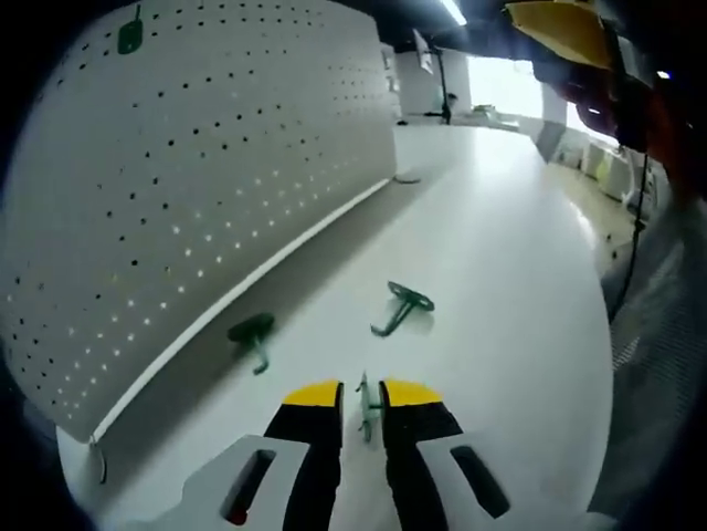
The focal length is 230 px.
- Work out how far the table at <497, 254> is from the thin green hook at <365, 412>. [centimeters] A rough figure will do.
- Looks like 21 centimetres.
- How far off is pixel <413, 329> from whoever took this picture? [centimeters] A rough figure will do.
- Roughly 18 centimetres from the viewpoint.
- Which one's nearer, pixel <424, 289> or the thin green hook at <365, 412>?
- The thin green hook at <365, 412> is nearer the lens.
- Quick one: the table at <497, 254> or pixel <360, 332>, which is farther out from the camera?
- Farther: the table at <497, 254>
